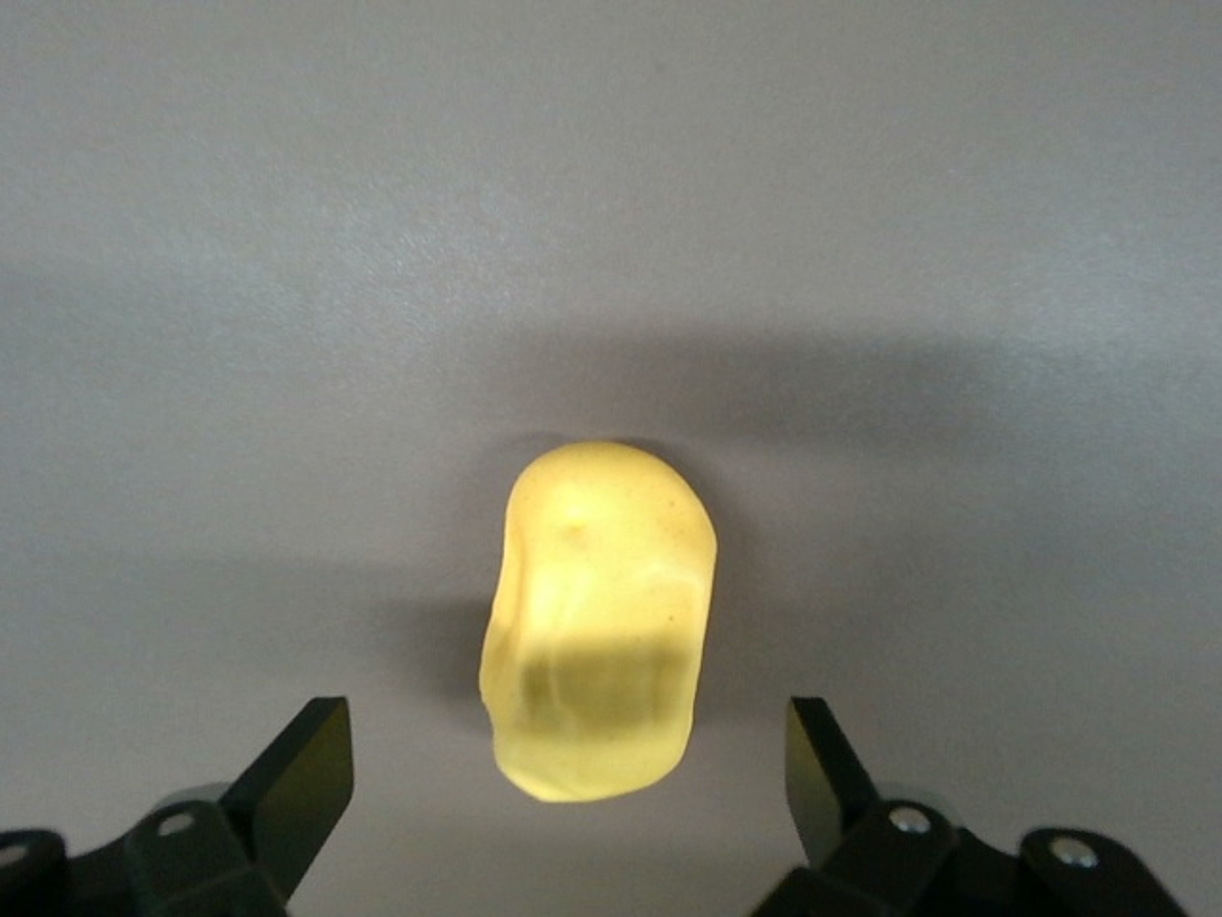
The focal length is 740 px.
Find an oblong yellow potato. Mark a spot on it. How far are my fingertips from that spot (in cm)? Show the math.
Where the fingertips would meet: at (570, 746), depth ≈ 16.4 cm
Oblong yellow potato: at (604, 591), depth ≈ 16.6 cm
Ahead = object depth - fingertip depth = 16.6 - 16.4 = 0.2 cm
Right of the fingertips ≈ 0.8 cm
Down from the fingertips ≈ -3.4 cm
Total distance = √(ahead² + right² + down²) = √(0.2² + 0.8² + (-3.4)²) = 3.5 cm
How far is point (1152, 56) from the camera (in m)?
0.186
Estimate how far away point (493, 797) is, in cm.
22.2
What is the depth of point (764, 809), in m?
0.222
